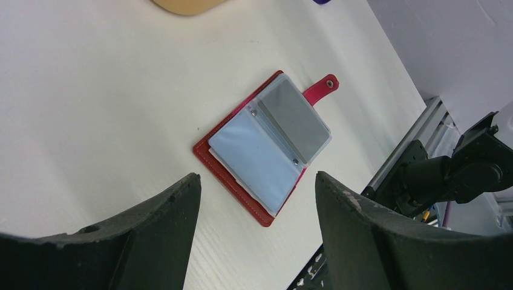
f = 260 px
does the gripper's pointing line pass within 5 cm of the red card holder at (326, 86)
Answer yes or no.
no
Estimate how far from the lens the red card holder at (326, 86) is.
Depth: 32.1 cm.
